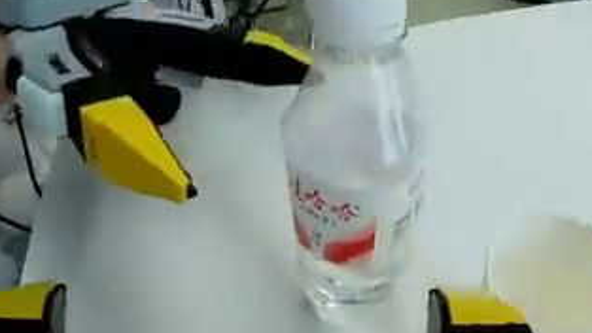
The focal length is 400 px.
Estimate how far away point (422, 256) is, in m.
0.22
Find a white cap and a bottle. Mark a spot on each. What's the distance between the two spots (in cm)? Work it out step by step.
White cap: pixel (356, 6), depth ≈ 11.2 cm
Bottle: pixel (350, 127), depth ≈ 13.0 cm
Difference across the image ≈ 3.6 cm
Depth difference = 13.0 − 11.2 = 1.8 cm
Distance = √(difference across the image² + depth difference²) = √(3.6² + 1.8²) = 4.0 cm
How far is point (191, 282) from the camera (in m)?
0.24
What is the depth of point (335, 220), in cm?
14.4
